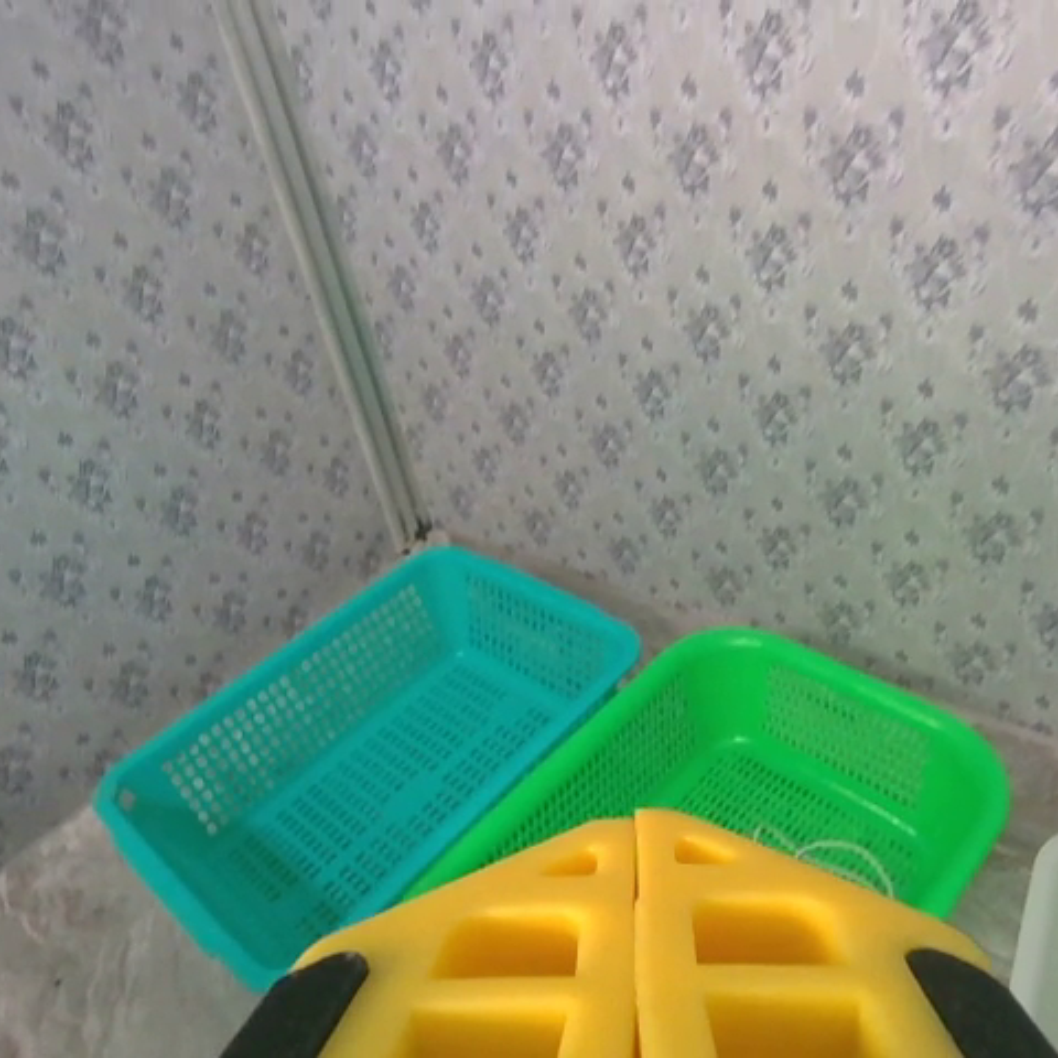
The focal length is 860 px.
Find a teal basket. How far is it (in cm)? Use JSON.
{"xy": [285, 810], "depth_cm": 71.1}
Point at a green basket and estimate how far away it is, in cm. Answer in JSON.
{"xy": [746, 732], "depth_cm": 70.3}
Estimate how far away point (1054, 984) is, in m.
0.479
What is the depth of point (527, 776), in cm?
60.0
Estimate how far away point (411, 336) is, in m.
0.886
